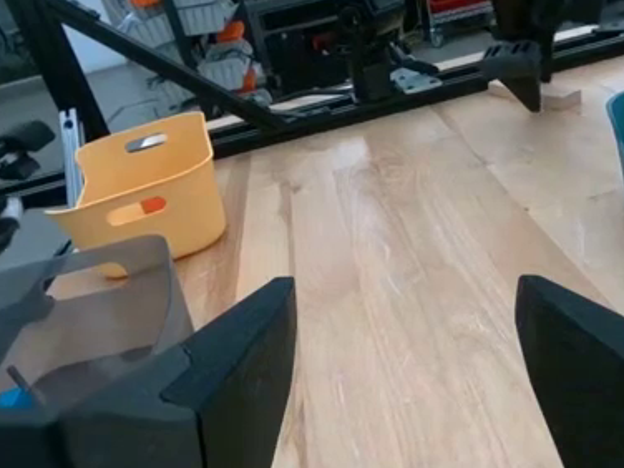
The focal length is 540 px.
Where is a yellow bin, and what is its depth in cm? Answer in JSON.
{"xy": [148, 193], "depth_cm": 43.0}
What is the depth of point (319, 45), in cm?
377.4
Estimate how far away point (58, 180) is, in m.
0.692
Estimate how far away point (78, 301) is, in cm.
35.6
